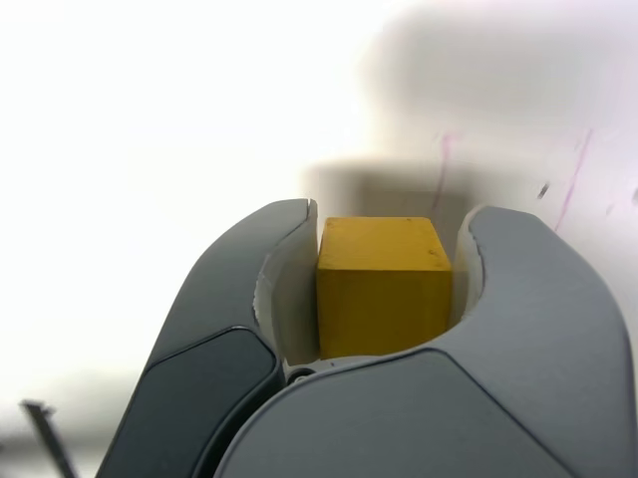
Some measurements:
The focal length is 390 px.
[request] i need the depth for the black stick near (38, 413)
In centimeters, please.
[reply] 33.5 centimetres
